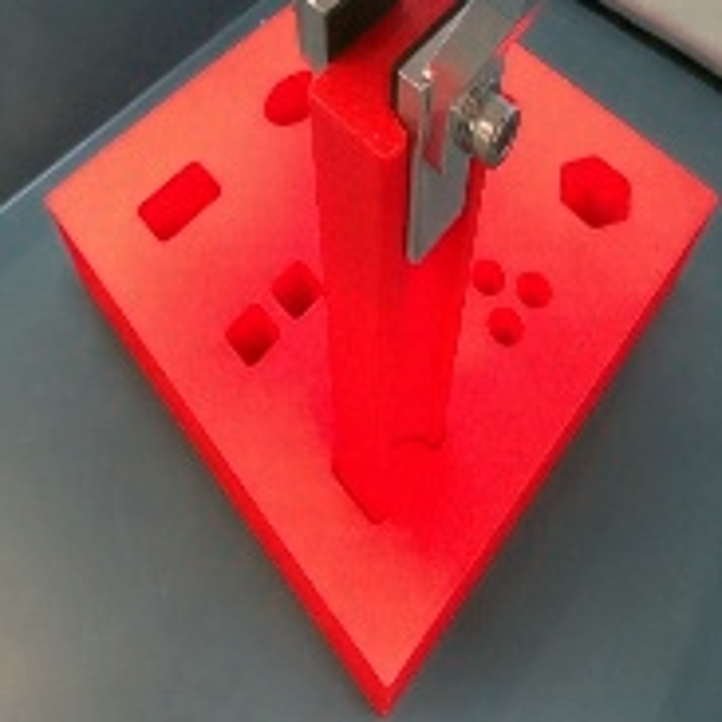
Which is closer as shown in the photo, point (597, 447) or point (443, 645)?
point (443, 645)

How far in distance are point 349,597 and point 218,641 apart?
7.4 centimetres

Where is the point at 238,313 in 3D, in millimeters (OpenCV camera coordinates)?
(-52, -15, 260)

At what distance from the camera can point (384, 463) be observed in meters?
0.201

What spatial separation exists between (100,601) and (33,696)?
3.5 cm

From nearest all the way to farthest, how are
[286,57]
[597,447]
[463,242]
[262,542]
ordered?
[463,242] < [262,542] < [597,447] < [286,57]

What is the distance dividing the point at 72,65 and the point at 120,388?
158 mm

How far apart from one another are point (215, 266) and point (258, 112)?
0.250 ft

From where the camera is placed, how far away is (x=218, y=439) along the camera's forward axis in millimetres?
237

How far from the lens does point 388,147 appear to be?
12.4 cm

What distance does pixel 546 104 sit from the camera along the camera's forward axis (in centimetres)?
31.2

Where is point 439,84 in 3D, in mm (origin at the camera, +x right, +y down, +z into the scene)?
(15, -40, 117)

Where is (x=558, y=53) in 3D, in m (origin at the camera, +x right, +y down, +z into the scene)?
(0.132, -0.155, 0.405)

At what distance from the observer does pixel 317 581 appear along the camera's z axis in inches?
8.49

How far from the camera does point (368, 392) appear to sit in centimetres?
18.0

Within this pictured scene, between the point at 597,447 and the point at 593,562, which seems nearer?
the point at 593,562

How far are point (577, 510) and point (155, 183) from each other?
0.742 feet

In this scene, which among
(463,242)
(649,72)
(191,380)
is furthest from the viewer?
(649,72)

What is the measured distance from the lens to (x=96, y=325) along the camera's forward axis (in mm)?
318

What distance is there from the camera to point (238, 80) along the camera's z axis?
0.319 m

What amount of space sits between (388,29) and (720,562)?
234 millimetres

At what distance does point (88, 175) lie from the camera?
291 mm

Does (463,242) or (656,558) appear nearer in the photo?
(463,242)
